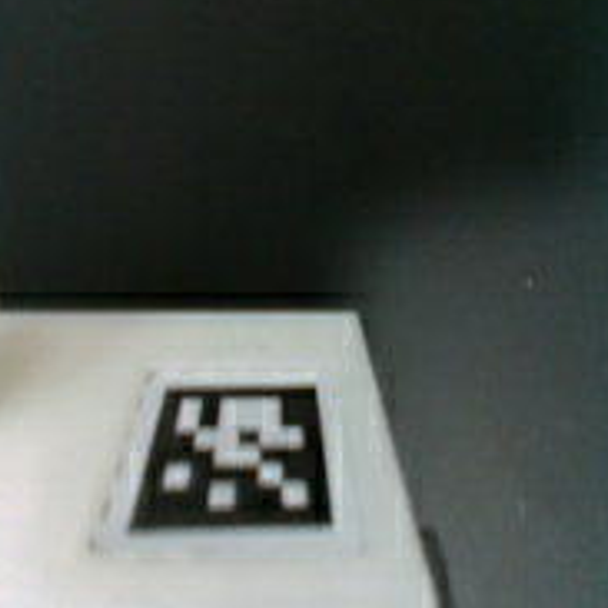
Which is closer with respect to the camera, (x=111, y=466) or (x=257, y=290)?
(x=111, y=466)

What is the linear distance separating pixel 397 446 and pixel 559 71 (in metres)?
0.051

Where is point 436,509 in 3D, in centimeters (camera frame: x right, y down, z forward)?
(2.8, 2.4, 11.1)

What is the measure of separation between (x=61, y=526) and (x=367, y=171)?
0.063 meters

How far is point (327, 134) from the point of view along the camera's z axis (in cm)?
9.5

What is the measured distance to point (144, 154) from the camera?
92mm

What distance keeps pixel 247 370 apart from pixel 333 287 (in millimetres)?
31

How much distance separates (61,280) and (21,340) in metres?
0.017

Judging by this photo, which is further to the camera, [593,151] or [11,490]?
[593,151]

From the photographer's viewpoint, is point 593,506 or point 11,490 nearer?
point 11,490

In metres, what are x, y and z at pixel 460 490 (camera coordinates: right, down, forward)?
(0.032, 0.022, 0.111)

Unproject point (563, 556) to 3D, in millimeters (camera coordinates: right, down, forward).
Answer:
(56, 31, 116)

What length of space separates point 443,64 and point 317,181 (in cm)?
2.6

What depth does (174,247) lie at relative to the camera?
0.096 metres

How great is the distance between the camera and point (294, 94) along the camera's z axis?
0.093 metres

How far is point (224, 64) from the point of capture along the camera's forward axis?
0.091m

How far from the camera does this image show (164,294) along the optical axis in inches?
3.83

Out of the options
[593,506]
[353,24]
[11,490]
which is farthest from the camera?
[593,506]

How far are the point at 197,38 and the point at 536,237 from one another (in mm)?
68

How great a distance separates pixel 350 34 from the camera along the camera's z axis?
0.305ft

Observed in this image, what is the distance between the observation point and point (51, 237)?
0.093 m

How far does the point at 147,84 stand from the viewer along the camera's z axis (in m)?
0.090

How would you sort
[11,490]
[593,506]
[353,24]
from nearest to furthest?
[11,490], [353,24], [593,506]
